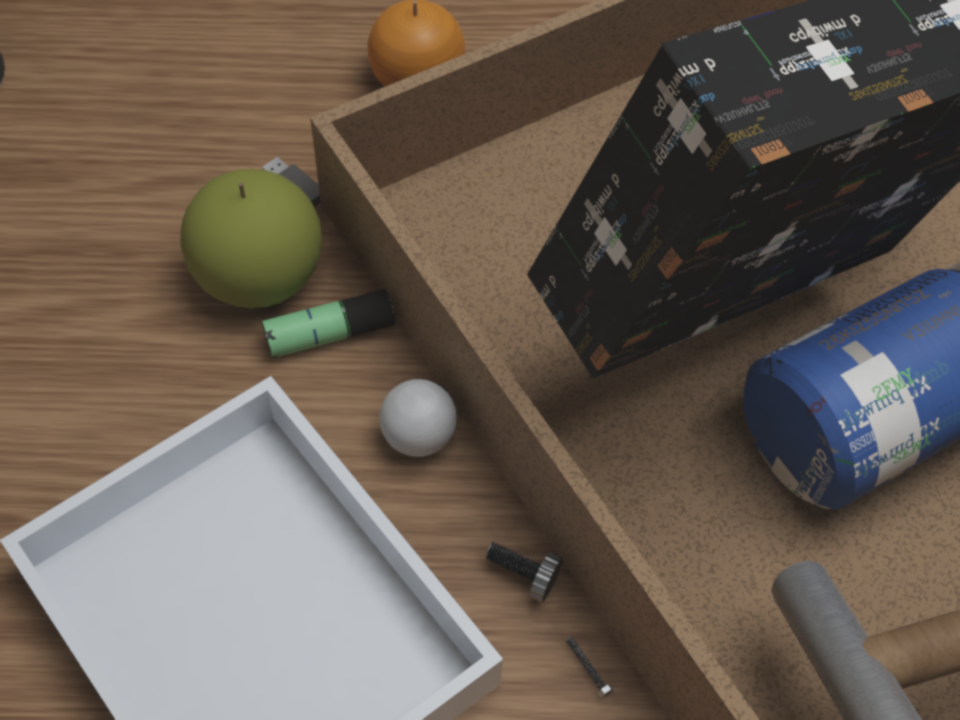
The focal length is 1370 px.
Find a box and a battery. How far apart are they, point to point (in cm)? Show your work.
Box: pixel (756, 171), depth ≈ 50.6 cm
Battery: pixel (328, 323), depth ≈ 74.0 cm
Difference across the image ≈ 19.1 cm
Depth difference = 74.0 - 50.6 = 23.4 cm
Distance = √(difference across the image² + depth difference²) = √(19.1² + 23.4²) = 30.2 cm
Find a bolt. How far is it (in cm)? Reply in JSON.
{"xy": [589, 668], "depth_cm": 65.0}
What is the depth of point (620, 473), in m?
0.711
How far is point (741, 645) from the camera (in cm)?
66.0
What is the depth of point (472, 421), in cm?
72.2
